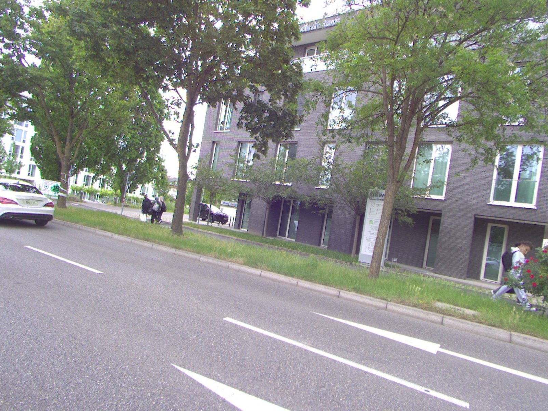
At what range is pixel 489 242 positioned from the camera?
1599 cm

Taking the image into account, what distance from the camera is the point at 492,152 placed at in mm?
8929

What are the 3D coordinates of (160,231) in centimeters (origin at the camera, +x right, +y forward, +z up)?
(-436, 1303, -95)

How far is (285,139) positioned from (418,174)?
28.3ft

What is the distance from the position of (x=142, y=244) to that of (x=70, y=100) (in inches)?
433

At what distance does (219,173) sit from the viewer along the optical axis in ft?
67.6

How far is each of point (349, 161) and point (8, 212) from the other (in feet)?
50.2

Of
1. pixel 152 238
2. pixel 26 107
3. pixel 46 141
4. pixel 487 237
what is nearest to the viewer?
pixel 152 238

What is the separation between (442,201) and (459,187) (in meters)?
0.96

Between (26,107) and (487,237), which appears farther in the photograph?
(26,107)

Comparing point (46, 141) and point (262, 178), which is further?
point (46, 141)

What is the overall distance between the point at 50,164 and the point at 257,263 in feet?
99.5

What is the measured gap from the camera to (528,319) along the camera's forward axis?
20.0ft

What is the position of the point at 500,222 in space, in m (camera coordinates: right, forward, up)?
(10.67, 15.67, -0.75)

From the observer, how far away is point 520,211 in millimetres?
14144

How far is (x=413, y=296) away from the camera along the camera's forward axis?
700cm

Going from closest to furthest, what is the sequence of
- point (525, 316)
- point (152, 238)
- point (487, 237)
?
1. point (525, 316)
2. point (152, 238)
3. point (487, 237)

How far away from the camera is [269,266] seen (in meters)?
8.48

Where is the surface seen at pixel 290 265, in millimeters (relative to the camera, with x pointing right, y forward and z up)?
(436, 8665, -1481)

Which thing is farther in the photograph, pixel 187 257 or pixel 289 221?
pixel 289 221

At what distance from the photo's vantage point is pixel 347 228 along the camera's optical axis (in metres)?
18.7

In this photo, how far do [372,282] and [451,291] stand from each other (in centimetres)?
240

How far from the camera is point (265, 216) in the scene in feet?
73.2
